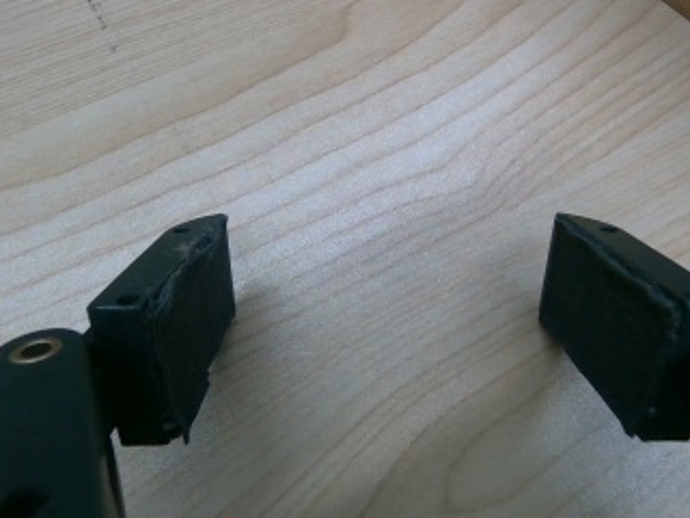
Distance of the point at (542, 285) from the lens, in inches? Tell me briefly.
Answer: 3.9 inches.
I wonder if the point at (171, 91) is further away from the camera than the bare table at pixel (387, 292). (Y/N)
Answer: Y
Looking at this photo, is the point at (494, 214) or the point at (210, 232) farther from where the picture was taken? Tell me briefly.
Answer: I think the point at (494, 214).
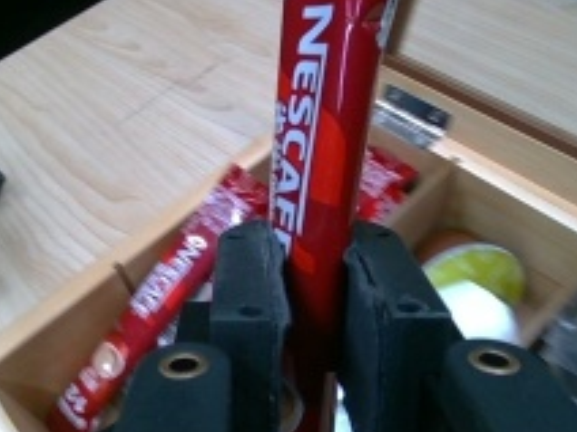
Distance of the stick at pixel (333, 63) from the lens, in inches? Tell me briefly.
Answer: 3.3 inches.
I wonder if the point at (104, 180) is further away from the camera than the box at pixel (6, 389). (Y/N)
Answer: Y
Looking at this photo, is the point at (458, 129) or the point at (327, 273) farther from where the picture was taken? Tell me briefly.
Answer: I think the point at (458, 129).
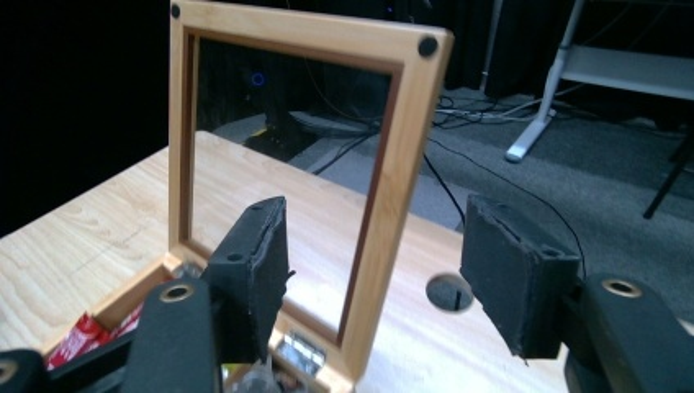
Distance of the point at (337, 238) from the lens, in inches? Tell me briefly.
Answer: 9.9 inches.
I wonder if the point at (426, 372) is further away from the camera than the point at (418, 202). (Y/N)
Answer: N
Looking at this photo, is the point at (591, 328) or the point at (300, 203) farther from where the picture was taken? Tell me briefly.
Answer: I think the point at (300, 203).
